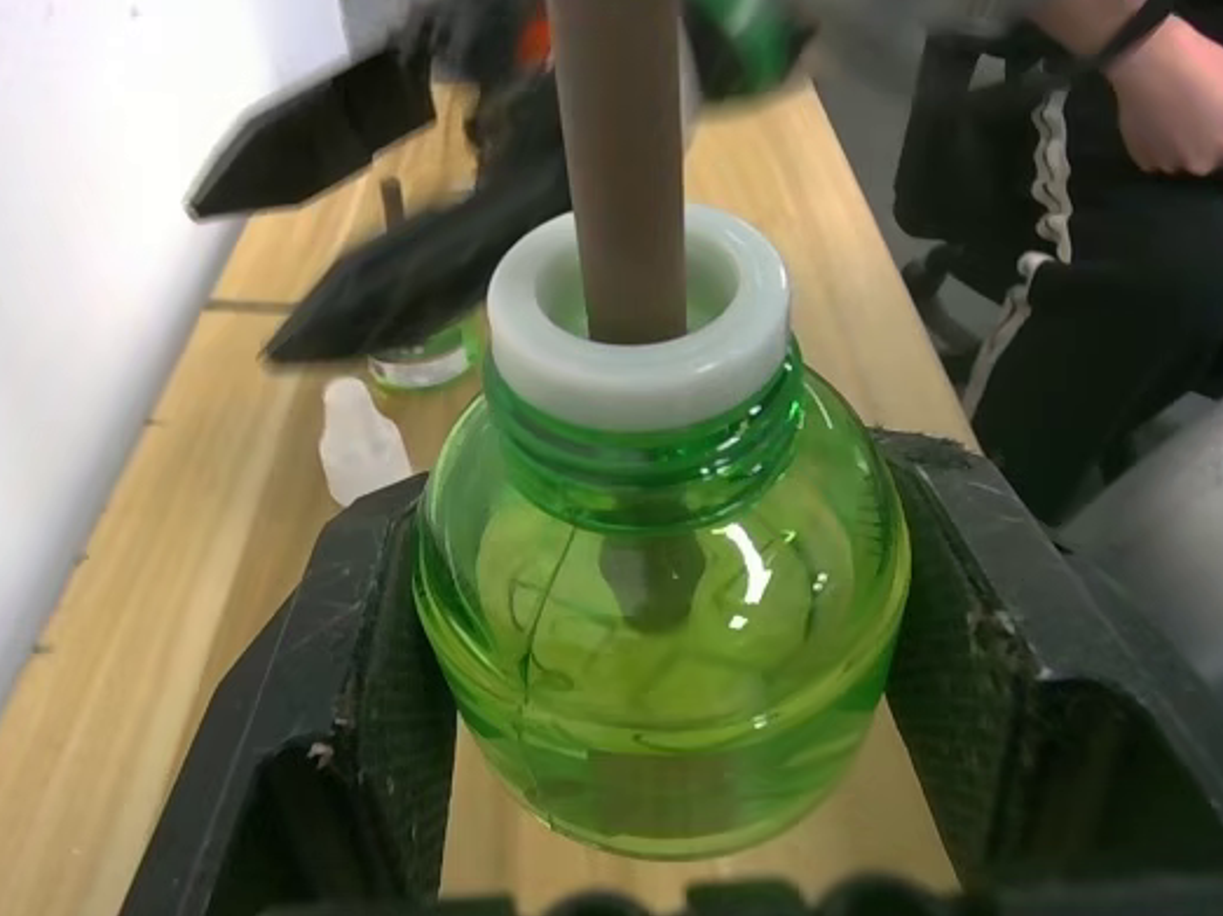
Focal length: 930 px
so where's the green bottle relative to the camera? x, y, z please, in centimeters, axes x right, y up, z backward. (0.6, -1.1, -7.1)
